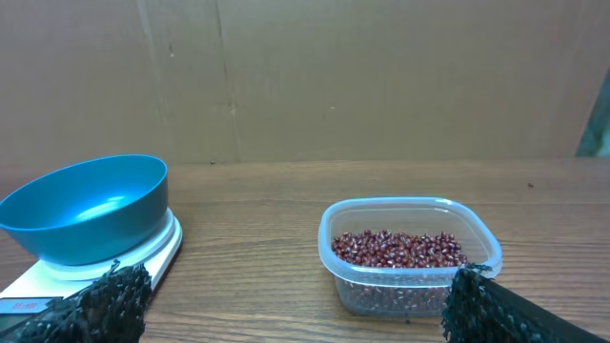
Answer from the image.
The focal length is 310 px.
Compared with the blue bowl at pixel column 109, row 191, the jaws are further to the right in the image.
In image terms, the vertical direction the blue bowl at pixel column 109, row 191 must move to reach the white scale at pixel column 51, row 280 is down.
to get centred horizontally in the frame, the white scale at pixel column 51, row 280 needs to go right.
